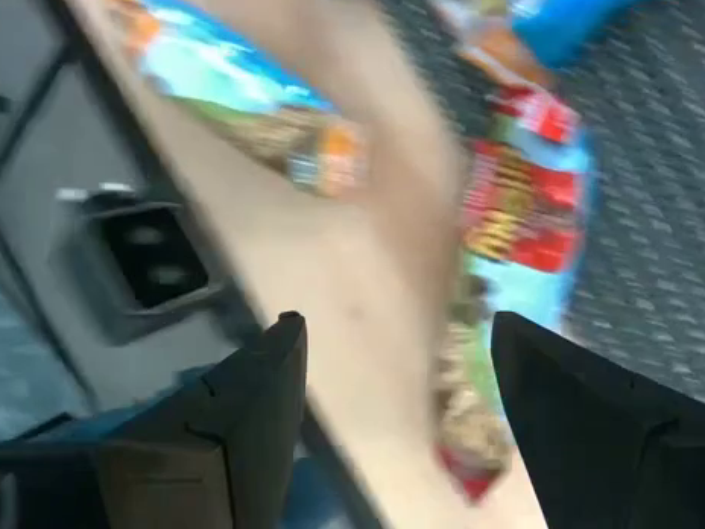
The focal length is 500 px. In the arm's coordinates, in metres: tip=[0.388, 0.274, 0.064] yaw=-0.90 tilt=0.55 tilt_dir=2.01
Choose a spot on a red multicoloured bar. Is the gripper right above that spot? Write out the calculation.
Red multicoloured bar: at (518, 212)
Spot straight below the gripper: (477, 288)
Error right in the picture: about 0.009 m
Error up in the picture: about 0.022 m
Picture right, in the arm's axes = (cos(yaw), sin(yaw)) = (cos(-0.90), sin(-0.90)) = (0.622, -0.783)
Picture up, in the arm's axes = (-sin(yaw), cos(yaw)) = (0.783, 0.622)
Move = error right * picture right + error up * picture up = 0.009 * (0.622, -0.783) + 0.022 * (0.783, 0.622) = (0.023, 0.007) m
Target = tip + move = (0.388, 0.274) + (0.023, 0.007) = (0.411, 0.281) m
Length of the move = sqrt(0.023^2 + 0.007^2) = 0.024 m
Lined up (within 0.02 m)? 0.024 >= 0.02, so no
